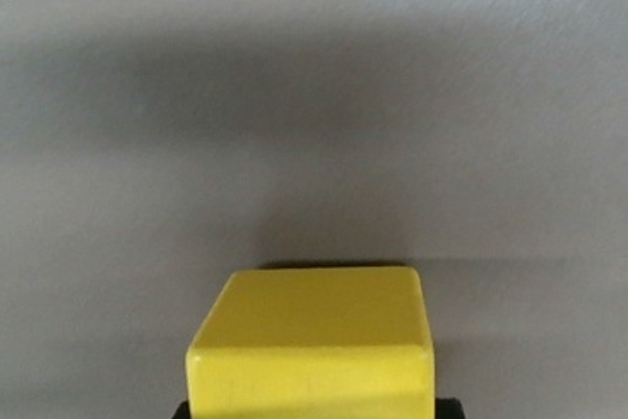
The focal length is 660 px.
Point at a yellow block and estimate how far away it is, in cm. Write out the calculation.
Pixel: (312, 359)
Opposite edges: (193, 416), (434, 412)
Span in the image = sqrt((434 - 193)**2 + (416 - 412)**2) = 241 px
Physical span ~ 5.0 cm
Distance from the camera = focal length * physical span / span in the image = 660 * 5.0 / 241 = 13.7 cm
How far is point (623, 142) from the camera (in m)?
0.170
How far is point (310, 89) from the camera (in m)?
0.170
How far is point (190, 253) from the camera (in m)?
0.183
